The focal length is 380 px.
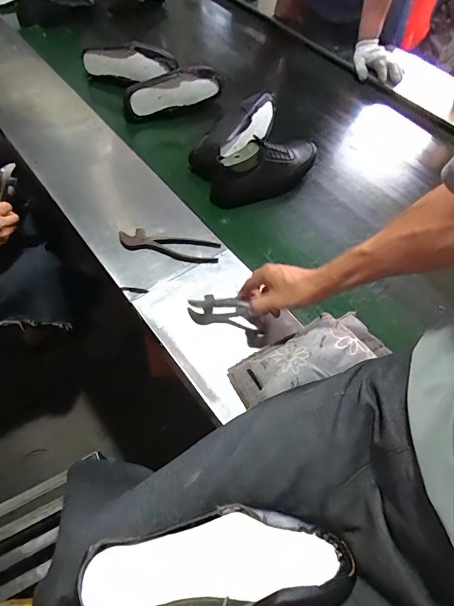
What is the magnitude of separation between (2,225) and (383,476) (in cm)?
81.7

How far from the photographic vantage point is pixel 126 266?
722 millimetres

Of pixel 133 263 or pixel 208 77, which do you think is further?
pixel 208 77

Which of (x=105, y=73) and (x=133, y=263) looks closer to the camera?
(x=133, y=263)

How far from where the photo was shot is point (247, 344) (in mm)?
640

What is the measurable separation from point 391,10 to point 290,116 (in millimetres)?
394

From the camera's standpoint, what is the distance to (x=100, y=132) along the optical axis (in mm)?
1076

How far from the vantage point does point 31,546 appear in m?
0.84

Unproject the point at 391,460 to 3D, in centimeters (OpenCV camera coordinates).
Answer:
(16.1, 15.5, 37.3)

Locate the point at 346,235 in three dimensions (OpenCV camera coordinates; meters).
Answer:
(0.259, -0.145, 0.847)

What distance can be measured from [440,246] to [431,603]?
0.37 metres

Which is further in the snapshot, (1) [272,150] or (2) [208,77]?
(2) [208,77]

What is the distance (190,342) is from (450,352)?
380 mm

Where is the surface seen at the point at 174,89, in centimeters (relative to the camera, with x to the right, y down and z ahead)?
(-13.6, -54.8, 100.0)

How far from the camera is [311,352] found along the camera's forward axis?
57.5cm

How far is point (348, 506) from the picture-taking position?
0.40 metres

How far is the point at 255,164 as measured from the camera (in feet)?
2.72

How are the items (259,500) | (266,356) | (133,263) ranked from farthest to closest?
(133,263) → (266,356) → (259,500)

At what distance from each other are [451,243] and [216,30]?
7.740 feet

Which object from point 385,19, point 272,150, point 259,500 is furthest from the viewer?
point 385,19

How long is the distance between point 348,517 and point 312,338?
0.26 metres

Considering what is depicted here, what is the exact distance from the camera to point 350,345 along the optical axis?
59.0cm

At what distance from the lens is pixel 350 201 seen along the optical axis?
897mm
